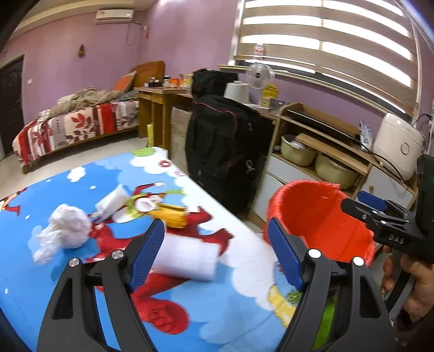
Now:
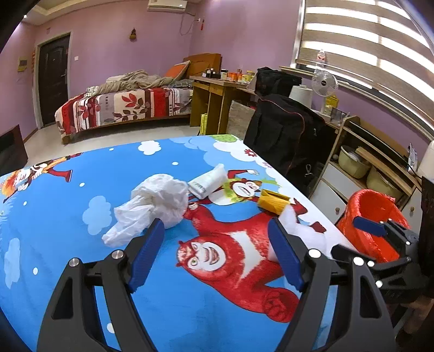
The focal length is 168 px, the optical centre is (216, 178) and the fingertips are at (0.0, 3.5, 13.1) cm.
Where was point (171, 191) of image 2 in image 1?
[67, 217]
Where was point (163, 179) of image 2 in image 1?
[62, 208]
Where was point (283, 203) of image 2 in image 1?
[174, 215]
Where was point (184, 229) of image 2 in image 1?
[90, 247]
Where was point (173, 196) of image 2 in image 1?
[70, 221]
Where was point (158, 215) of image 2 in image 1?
[65, 237]
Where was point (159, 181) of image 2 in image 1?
[60, 210]
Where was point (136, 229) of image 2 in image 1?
[50, 250]
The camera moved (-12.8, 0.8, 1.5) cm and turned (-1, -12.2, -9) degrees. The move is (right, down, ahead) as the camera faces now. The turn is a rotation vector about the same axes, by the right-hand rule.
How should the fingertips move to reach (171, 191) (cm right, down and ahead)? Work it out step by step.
Match in image 1: (67, 217)
Lens distortion: too large to triangulate
Depth by eye ≈ 19.1 cm
Right of the camera ≈ -5.3 cm
Down from the camera ≈ 1.5 cm
From the fingertips = (right, down, depth) - fingertips = (-5.3, 1.5, 19.1) - (0.0, 3.5, 13.1) = (-5.3, -2.0, 6.0) cm
Would the fingertips close on that exact spot? no
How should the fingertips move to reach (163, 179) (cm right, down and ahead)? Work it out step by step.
Match in image 1: (62, 208)
Lens distortion: too large to triangulate
Depth by eye ≈ 19.8 cm
Right of the camera ≈ -6.5 cm
Down from the camera ≈ 0.1 cm
From the fingertips = (right, down, depth) - fingertips = (-6.5, 0.1, 19.8) - (0.0, 3.5, 13.1) = (-6.5, -3.4, 6.7) cm
Would the fingertips close on that exact spot? no
